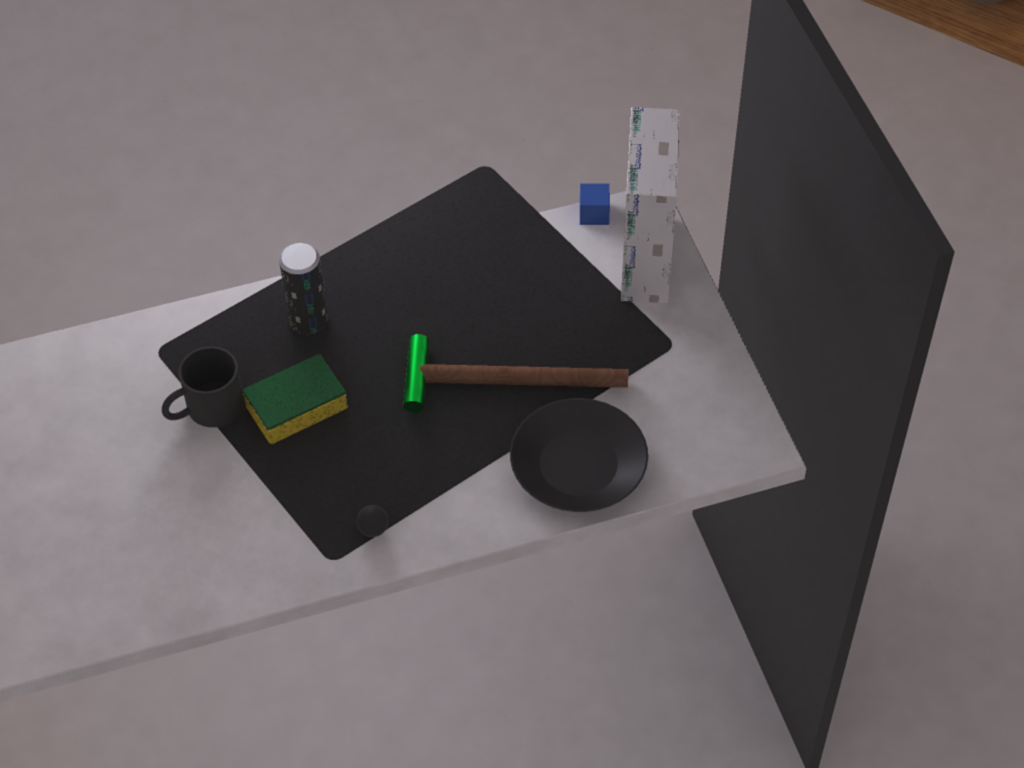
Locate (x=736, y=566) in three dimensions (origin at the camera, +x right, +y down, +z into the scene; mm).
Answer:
(390, 317, 3326)

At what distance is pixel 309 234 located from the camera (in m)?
3.956

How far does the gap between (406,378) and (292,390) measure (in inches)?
5.92

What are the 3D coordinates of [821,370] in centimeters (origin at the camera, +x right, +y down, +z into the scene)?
(42.6, -1.9, 263.9)

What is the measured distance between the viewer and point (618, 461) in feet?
8.054

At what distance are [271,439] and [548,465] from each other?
0.359m

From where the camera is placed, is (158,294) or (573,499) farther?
(158,294)

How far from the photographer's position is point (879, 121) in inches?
162.63

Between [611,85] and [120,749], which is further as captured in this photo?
[611,85]

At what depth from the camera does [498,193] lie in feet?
8.993

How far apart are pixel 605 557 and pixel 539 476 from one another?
1067mm

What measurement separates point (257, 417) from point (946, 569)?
59.44 inches

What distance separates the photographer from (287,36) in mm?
4313

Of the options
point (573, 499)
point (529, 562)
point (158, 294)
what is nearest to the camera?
point (573, 499)

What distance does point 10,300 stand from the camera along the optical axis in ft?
12.664

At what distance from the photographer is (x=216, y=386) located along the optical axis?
253.5 centimetres

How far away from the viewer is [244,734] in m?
3.276
